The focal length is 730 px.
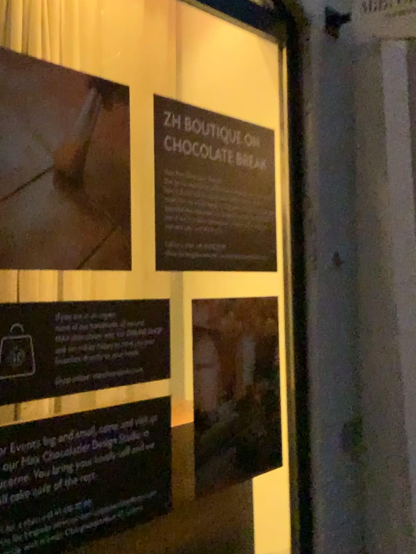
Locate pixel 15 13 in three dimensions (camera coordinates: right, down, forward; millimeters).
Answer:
(-669, -914, 2467)

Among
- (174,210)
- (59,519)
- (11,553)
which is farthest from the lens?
(174,210)

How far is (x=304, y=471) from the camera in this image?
2.68 m

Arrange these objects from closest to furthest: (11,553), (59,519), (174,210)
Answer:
(11,553)
(59,519)
(174,210)

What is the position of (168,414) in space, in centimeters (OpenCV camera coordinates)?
(-12, 40, 212)

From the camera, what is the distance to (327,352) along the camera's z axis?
9.05 feet

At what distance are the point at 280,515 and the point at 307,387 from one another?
0.52 metres

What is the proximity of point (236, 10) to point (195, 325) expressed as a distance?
1.09m

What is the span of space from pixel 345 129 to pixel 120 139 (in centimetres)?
120

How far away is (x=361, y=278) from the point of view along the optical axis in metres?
2.91

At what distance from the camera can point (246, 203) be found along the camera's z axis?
8.10ft

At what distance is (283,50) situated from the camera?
268cm

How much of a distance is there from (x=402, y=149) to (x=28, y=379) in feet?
6.41

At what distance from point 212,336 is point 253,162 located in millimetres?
633

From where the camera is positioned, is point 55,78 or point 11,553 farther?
point 55,78

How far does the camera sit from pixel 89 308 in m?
1.90

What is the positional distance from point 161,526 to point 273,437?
573mm

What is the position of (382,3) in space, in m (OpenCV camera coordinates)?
(0.65, -1.02, 2.65)

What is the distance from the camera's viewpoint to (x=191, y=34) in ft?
10.3

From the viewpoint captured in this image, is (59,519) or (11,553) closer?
(11,553)

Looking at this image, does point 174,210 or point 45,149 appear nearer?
point 45,149

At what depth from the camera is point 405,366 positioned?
2942 mm

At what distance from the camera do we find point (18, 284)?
204cm
